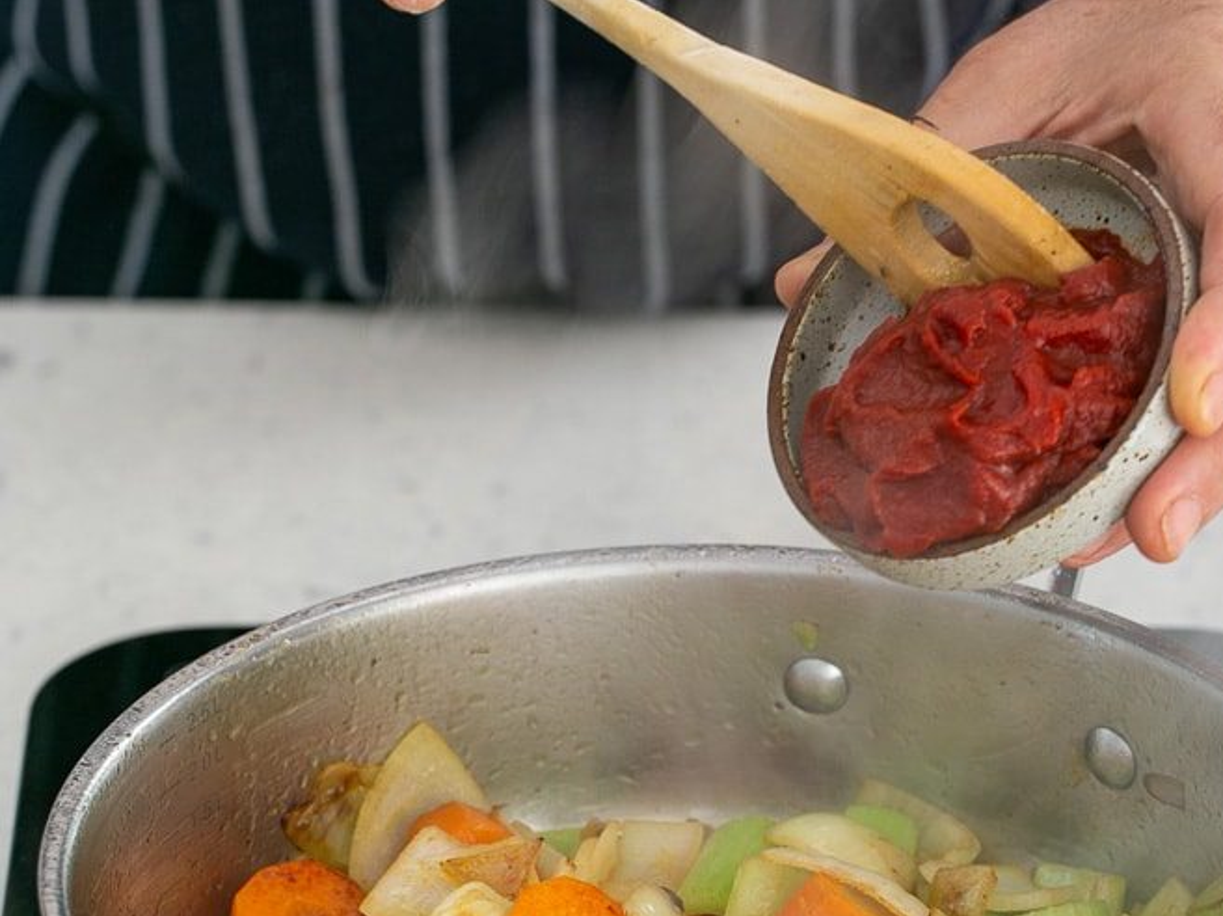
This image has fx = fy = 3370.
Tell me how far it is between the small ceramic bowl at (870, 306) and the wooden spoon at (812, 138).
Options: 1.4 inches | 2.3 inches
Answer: 2.3 inches
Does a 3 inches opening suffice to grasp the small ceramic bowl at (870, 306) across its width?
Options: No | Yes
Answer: No
